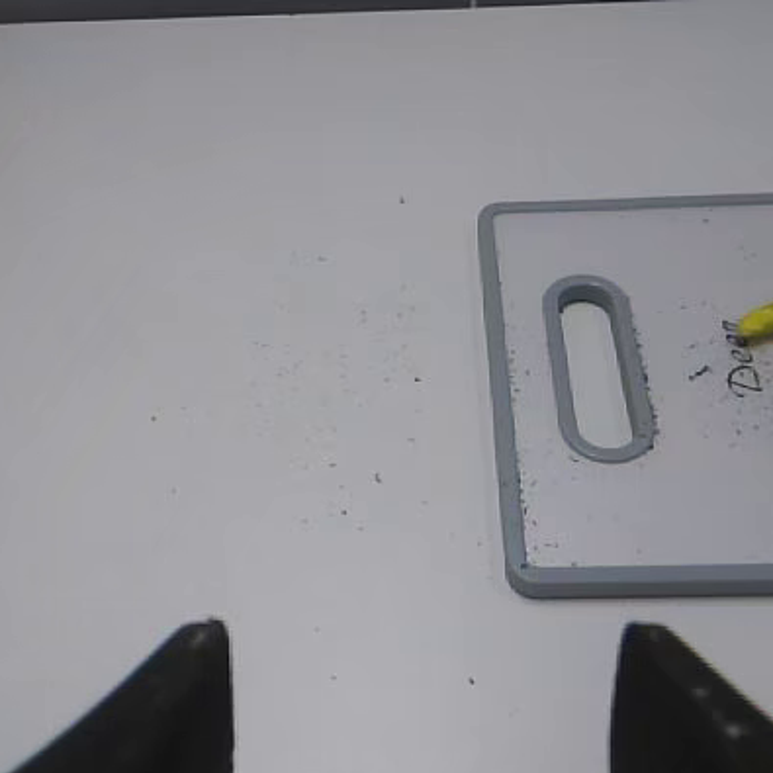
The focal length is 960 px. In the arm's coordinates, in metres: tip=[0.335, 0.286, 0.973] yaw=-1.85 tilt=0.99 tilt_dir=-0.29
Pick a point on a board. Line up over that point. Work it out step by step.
Board: pixel (501, 390)
Spot straight below the gripper: below the image
Offset right in the image ≈ 0.042 m
Offset up in the image ≈ 0.224 m
Image right, in the arm's axes = (cos(yaw), sin(yaw)) = (cos(-1.85), sin(-1.85)) = (-0.276, -0.961)
Image up, in the arm's axes = (-sin(yaw), cos(yaw)) = (0.961, -0.276)
Move = offset right × image right + offset up × image up = 0.042 × (-0.276, -0.961) + 0.224 × (0.961, -0.276) = (0.204, -0.102) m
Goal = tip + move = (0.335, 0.286) + (0.204, -0.102) = (0.539, 0.184) m
Length of the move = √(0.204² + (-0.102)²) = 0.228 m
Lined up to begin with (within 0.02 m)? 0.228 ≥ 0.02, so no
